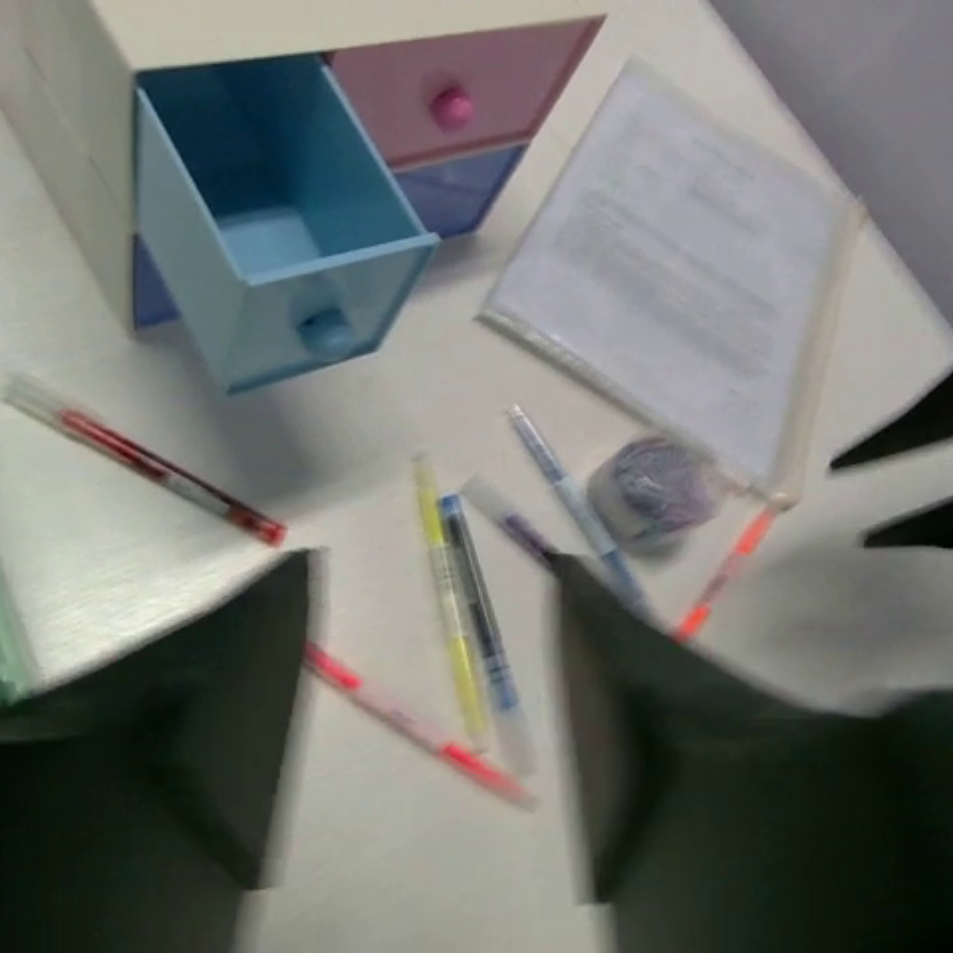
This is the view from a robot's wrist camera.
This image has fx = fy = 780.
Prompt: Current distance from fingertips to the red pen at (26, 396)? I need it in inches.
Response: 11.3

Prompt: State whether the yellow pen at (427, 501) appears left or right of the gripper.
Response: left

Prompt: Along the approach vector, what's the offset from the TCP to the yellow pen at (427, 501)? I need it in inches.
Response: 6.6

